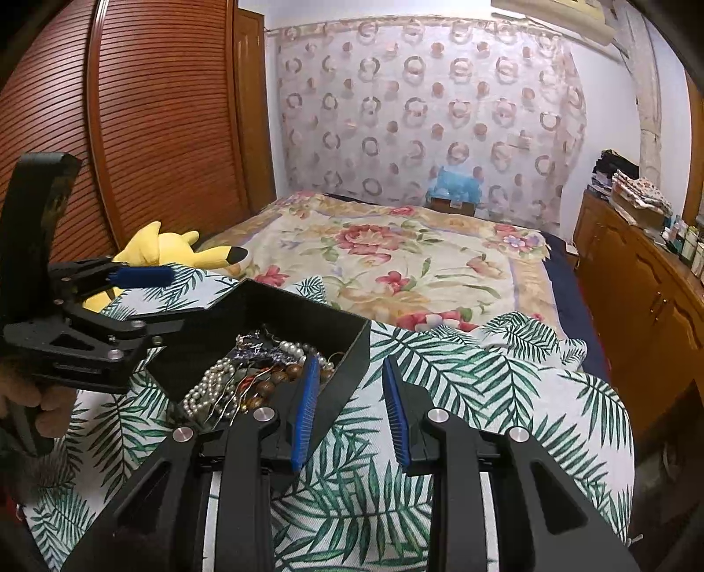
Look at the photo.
By my estimate, pixel column 332, row 517 is 13cm from the camera.
The floral quilt seen at column 418, row 264 lies at roughly 90cm from the camera.
By my estimate, the yellow plush toy seen at column 176, row 251 is 64cm from the camera.
Between the palm-leaf cloth seen at column 462, row 374 and the louvred door seen at column 154, row 132, the one more in the foreground is the palm-leaf cloth.
The distance from the camera to pixel column 484, row 309 exceeds that to pixel column 147, row 382 by 48cm.
